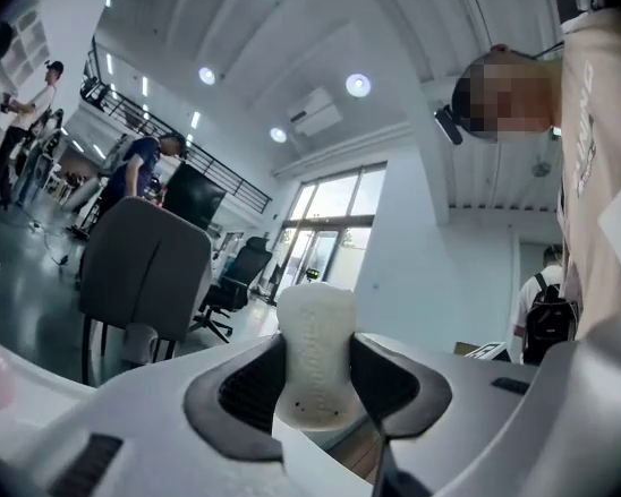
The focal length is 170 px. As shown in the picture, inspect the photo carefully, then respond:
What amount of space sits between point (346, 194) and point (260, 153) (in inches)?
145.56

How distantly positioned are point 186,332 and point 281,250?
4.418 metres

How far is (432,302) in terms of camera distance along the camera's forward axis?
6.258 ft

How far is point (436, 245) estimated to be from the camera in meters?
2.135

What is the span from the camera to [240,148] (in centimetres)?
513.1

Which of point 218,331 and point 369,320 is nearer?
point 218,331

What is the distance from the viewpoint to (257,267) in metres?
1.628

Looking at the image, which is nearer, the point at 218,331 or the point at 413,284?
the point at 218,331

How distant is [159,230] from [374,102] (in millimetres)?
4828

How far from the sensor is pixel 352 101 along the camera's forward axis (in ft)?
11.056

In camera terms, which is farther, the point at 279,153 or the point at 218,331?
the point at 279,153

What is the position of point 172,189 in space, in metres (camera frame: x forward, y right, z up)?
(0.850, -0.840, 0.362)

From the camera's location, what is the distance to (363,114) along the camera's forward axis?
141.61 inches

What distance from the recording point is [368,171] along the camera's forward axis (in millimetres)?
4011

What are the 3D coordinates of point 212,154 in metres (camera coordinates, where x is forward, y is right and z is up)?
(4.605, -3.111, 2.998)

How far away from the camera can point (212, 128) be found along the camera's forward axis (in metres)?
4.394

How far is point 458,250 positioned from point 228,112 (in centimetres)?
695.5
